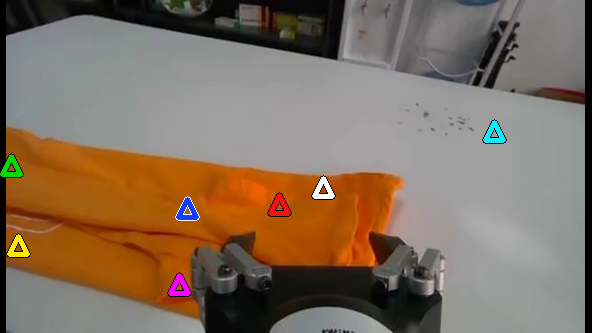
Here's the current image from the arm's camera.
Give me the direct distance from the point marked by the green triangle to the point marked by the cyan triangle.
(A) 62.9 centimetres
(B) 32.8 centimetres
(A)
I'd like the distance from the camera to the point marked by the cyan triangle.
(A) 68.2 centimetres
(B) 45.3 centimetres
(B)
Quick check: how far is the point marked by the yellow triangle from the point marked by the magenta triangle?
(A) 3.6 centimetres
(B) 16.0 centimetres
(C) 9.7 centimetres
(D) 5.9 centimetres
(B)
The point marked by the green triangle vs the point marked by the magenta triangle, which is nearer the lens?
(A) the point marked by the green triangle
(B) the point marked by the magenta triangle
(B)
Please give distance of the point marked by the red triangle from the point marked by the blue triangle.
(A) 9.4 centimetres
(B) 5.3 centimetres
(A)
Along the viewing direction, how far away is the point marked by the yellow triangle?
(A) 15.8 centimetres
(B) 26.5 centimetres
(B)
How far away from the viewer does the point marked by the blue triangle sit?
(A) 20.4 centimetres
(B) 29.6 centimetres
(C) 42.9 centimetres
(B)
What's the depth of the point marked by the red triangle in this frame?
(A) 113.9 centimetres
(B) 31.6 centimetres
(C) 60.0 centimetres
(B)
